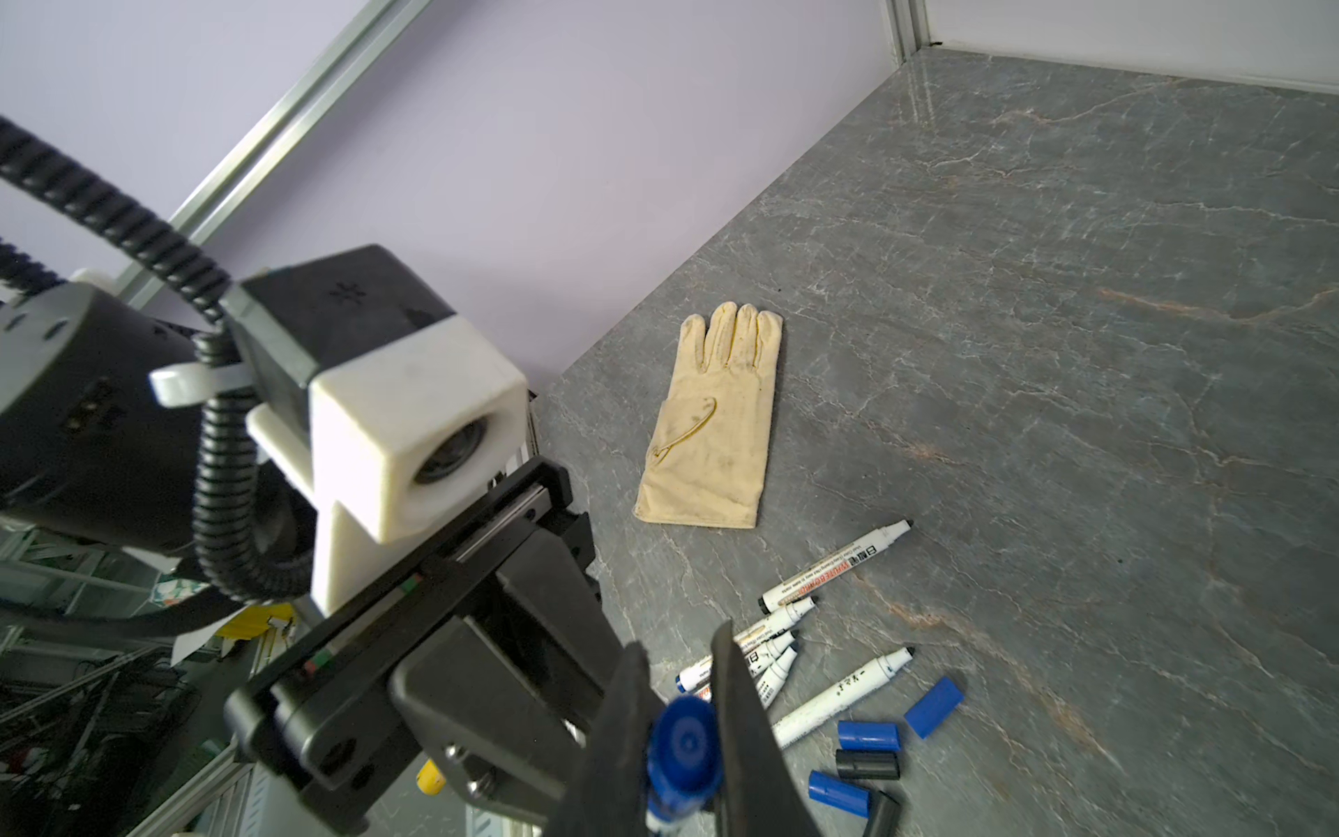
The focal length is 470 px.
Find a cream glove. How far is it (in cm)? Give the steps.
Position in the image: (713, 428)
Edge pixels: (693, 525), (736, 310)
Size in pixels = √((736 - 693)² + (525 - 310)²) = 219 px
Actual size ≈ 23.2 cm
Depth = focal length · actual size / size in pixels = 470 · 23.2 / 219 = 49.8 cm
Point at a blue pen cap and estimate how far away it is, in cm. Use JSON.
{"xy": [830, 792], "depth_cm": 27.6}
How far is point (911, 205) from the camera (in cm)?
48.5
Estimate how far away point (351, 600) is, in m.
0.125
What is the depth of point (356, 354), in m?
0.081
